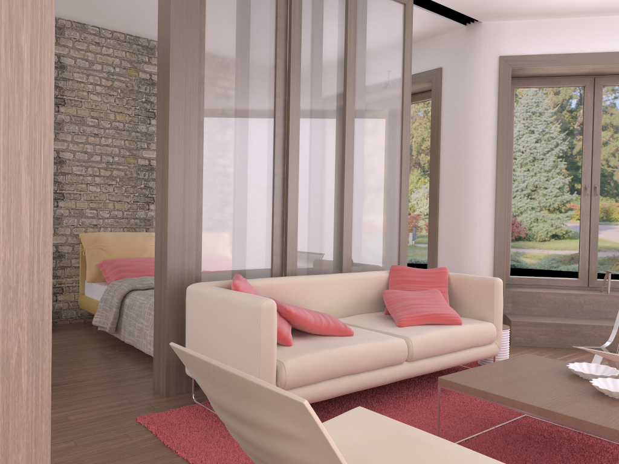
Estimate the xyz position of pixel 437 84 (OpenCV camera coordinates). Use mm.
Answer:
(1421, -1628, 5930)

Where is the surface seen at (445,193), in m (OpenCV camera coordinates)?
(1.49, -0.43, 5.88)

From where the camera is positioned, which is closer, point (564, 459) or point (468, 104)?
point (564, 459)

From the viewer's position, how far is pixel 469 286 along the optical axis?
418cm

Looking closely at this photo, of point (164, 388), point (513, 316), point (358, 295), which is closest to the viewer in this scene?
point (164, 388)

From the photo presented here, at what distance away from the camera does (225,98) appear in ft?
12.5

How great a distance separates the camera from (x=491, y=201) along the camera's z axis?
18.2 ft

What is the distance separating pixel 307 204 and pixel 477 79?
259 centimetres

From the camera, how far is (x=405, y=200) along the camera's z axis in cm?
488

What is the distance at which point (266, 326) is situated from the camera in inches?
106

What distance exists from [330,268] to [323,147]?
0.99 meters

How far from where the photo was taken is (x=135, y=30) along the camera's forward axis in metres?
5.97

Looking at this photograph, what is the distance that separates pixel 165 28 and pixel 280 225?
5.23 ft

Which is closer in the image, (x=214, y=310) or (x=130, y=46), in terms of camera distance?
(x=214, y=310)

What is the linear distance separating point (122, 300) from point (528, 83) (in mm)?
4694

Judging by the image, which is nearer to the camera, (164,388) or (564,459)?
(564,459)

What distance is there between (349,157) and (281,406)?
11.0 ft

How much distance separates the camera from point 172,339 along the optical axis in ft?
11.4

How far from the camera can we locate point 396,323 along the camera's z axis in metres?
3.73

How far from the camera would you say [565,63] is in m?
5.36

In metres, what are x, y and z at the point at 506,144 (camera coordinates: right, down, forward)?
(2.01, -0.89, 5.47)

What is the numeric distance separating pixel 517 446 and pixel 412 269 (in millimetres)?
1824

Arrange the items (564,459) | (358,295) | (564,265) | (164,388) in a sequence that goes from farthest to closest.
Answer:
(564,265) → (358,295) → (164,388) → (564,459)
